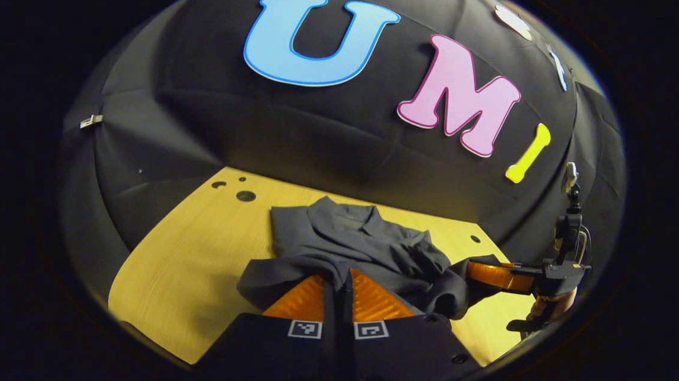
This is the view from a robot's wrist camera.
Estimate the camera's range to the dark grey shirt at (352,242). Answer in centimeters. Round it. 37 cm.
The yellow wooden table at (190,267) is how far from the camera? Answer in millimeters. 230 mm.
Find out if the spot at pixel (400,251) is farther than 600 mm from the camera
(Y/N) N.
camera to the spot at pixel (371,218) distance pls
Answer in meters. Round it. 0.51 m.
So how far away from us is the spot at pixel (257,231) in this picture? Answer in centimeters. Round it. 37 cm.
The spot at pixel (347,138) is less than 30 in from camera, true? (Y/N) Y.
